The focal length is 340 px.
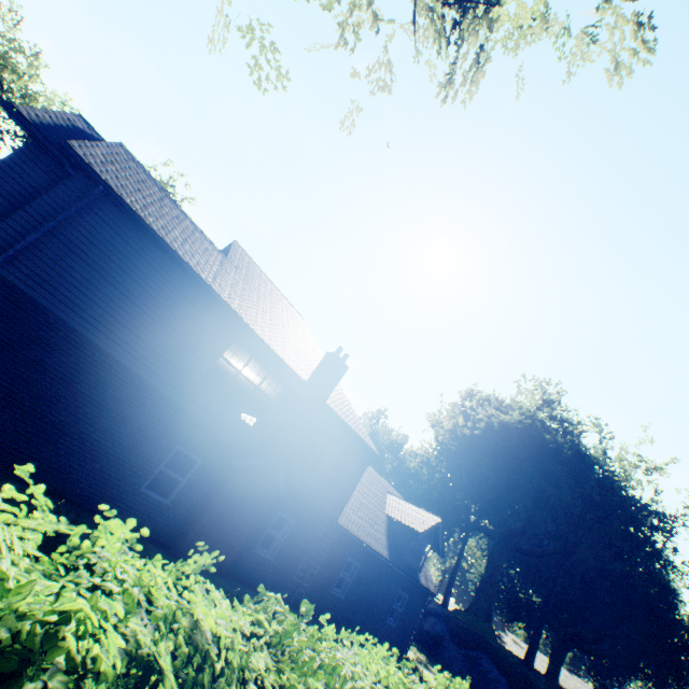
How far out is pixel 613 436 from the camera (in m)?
43.8

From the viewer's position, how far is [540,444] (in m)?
38.5

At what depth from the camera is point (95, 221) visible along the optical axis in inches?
373

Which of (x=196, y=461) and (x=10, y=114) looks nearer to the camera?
(x=10, y=114)

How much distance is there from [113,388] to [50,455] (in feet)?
7.10

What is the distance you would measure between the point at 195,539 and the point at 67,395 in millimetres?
5774

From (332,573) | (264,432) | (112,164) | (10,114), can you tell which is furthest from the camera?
(332,573)

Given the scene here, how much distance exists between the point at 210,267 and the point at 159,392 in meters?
4.62

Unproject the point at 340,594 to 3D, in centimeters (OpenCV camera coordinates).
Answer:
(-17, 1153, 1587)

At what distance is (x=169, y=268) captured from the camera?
422 inches

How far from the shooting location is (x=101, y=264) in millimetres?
9594

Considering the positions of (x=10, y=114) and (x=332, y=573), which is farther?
(x=332, y=573)

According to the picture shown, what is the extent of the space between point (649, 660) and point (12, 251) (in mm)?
66948

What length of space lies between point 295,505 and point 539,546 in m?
45.7

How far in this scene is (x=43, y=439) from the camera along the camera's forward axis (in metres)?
8.91

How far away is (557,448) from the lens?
38.8 m

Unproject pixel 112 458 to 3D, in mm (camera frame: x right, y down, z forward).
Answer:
(-6671, 3266, 9906)

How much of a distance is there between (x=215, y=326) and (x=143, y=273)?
8.63 feet

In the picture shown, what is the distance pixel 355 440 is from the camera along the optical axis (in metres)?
16.1

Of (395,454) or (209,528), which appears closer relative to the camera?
(209,528)

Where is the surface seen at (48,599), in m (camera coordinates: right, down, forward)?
(-1.48, 1.27, 1.72)

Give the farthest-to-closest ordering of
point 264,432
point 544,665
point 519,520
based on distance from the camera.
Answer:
point 544,665
point 519,520
point 264,432

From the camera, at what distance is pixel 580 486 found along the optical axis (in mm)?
37906
